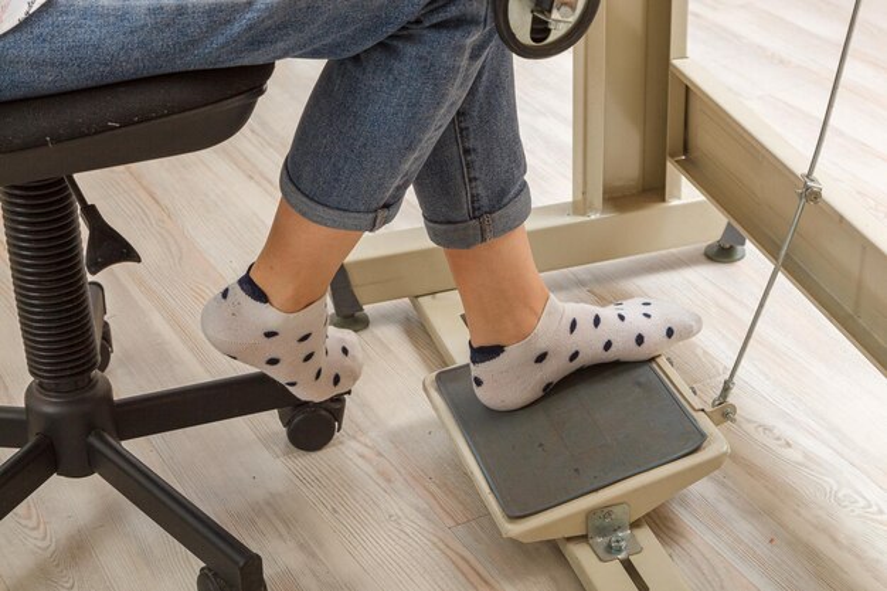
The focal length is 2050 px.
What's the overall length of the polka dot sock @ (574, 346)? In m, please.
approximately 0.23 metres
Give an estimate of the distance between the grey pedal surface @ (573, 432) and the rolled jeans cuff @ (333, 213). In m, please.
approximately 0.39 metres
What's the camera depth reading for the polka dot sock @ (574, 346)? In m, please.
approximately 2.07 metres
